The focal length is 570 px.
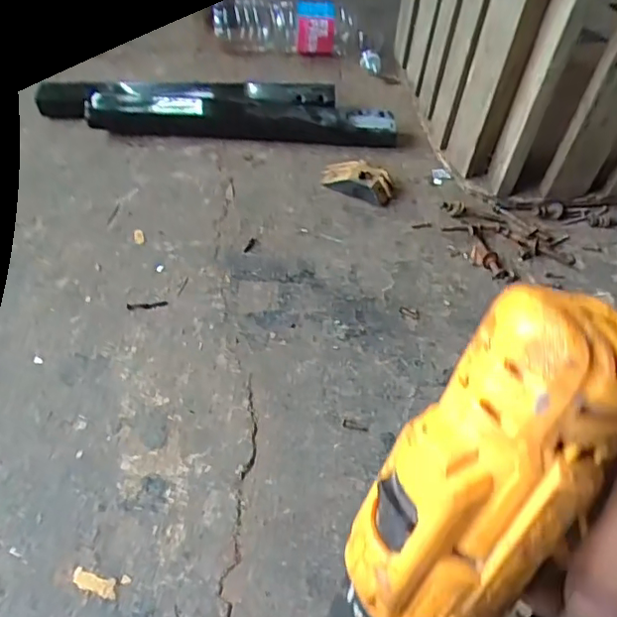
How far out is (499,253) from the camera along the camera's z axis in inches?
27.06

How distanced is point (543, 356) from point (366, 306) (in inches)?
19.39

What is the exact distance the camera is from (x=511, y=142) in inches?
26.50

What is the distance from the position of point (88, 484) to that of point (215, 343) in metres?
0.18

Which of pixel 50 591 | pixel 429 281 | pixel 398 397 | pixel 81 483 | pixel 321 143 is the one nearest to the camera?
pixel 50 591

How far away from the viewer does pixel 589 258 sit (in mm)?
695

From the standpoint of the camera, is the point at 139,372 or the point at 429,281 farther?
the point at 429,281

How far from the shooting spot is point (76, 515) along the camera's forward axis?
18.72 inches

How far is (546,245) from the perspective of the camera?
0.70 metres

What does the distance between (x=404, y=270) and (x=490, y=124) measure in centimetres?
20.7

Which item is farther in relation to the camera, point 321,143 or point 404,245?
point 321,143

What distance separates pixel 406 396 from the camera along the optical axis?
1.829ft

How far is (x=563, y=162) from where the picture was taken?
0.68m

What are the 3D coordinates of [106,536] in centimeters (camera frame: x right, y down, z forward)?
(-16.6, 18.8, 46.6)

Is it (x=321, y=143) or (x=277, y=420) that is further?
(x=321, y=143)

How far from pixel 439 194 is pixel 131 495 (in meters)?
0.53

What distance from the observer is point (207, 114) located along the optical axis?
2.830 ft

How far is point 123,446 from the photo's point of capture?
513 millimetres

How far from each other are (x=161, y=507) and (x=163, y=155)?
489mm

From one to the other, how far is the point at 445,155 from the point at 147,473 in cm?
57.3

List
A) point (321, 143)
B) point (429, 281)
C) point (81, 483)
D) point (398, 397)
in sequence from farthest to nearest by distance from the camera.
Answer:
point (321, 143) > point (429, 281) > point (398, 397) > point (81, 483)

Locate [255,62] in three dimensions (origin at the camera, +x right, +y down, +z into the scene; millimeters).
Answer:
(-92, -425, 980)

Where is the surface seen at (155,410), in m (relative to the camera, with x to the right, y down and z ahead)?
(-0.145, 0.096, 0.536)
